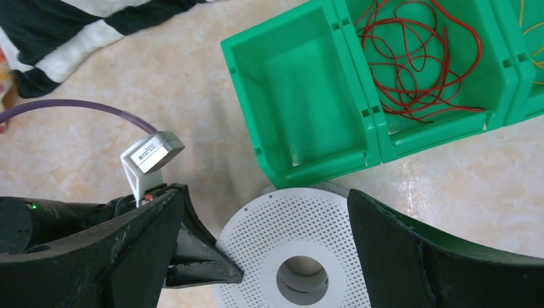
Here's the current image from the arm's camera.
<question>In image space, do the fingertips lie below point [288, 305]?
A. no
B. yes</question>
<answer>A. no</answer>
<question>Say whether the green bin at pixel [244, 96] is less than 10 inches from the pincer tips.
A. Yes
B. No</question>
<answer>A. Yes</answer>
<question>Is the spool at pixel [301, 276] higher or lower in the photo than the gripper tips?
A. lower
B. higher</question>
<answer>A. lower</answer>
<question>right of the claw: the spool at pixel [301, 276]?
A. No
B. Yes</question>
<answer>B. Yes</answer>
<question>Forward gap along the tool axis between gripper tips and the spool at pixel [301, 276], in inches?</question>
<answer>1.0 inches</answer>
